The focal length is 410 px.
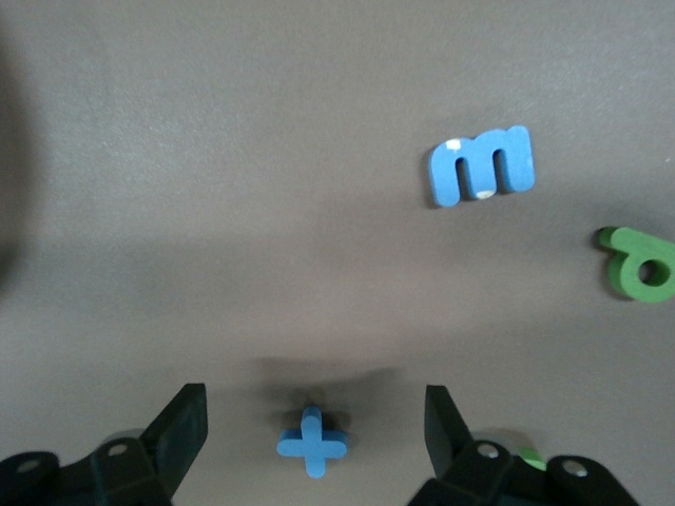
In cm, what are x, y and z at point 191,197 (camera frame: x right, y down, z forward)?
(-5.9, -2.4, 16.1)

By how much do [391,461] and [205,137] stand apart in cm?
15.7

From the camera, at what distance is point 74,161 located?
16.0cm

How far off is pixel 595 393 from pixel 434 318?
0.249ft

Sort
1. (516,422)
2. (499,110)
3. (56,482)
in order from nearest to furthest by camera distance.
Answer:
1. (56,482)
2. (499,110)
3. (516,422)

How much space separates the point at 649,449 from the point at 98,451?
0.208 m

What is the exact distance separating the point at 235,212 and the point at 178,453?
87 mm

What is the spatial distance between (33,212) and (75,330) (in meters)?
0.052

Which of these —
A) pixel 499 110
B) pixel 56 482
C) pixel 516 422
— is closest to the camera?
pixel 56 482

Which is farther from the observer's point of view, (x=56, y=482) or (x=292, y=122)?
(x=292, y=122)

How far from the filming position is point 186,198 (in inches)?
6.35

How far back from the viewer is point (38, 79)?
15.5cm

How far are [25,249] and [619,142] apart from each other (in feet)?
0.782

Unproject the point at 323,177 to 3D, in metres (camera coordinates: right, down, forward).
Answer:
(-0.007, -0.031, 0.158)

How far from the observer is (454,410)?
13.1cm

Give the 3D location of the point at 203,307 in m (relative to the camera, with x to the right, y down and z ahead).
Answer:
(-0.057, 0.021, 0.169)

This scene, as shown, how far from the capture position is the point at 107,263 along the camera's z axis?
0.167 m

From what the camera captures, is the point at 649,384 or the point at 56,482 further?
the point at 649,384

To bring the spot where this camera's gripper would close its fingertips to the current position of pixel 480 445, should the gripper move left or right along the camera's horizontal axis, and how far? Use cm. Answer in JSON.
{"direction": "right", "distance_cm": 4.8}

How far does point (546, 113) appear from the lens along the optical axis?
151 mm

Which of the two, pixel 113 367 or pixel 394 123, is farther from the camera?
pixel 113 367

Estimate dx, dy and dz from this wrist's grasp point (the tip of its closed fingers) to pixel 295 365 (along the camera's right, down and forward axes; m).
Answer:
(-0.009, -0.017, 0.008)

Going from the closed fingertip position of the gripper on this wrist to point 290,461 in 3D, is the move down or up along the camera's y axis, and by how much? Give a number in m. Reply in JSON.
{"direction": "down", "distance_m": 0.028}

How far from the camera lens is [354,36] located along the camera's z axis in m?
0.148

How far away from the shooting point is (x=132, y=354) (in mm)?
174

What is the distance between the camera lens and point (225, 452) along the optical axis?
18.1cm

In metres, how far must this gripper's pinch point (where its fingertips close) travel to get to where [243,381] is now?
0.034
